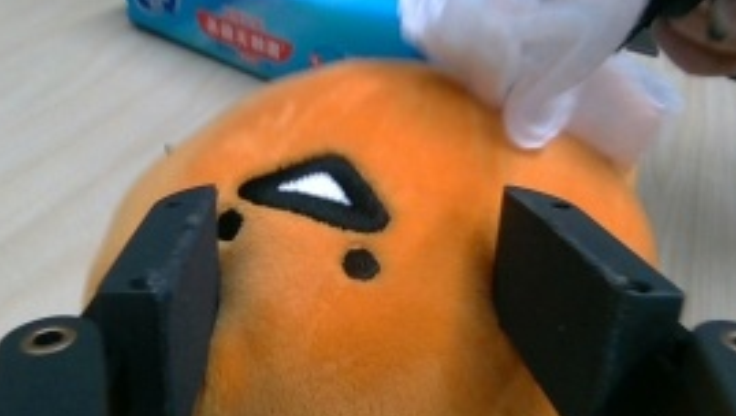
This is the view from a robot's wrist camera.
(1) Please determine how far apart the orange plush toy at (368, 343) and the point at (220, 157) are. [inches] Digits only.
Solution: 1.9
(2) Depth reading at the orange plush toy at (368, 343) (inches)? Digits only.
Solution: 3.5
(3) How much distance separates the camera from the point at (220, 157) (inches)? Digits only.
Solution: 4.4
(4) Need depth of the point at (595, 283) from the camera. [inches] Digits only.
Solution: 3.0
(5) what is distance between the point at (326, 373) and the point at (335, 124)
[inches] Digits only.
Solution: 2.0
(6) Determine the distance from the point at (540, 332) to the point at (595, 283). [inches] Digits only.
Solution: 0.6
